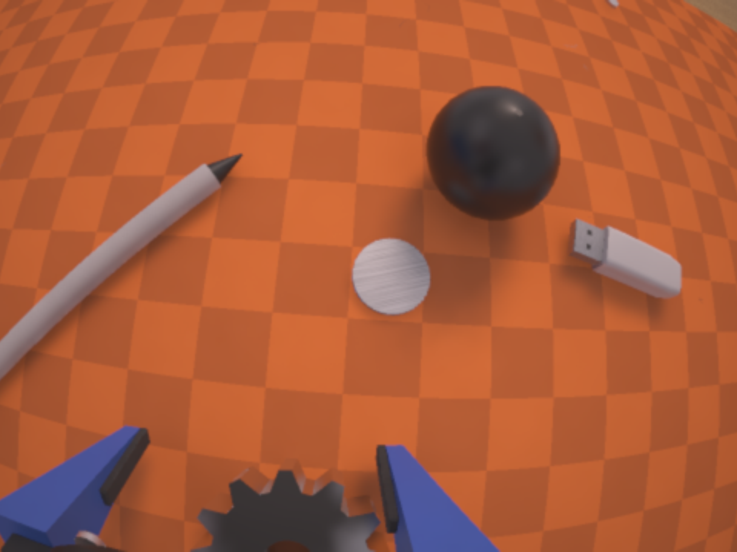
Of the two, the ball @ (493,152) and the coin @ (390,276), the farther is the coin.
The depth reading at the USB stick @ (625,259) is 11.9 cm.
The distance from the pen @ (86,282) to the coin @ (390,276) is 9.3 cm.
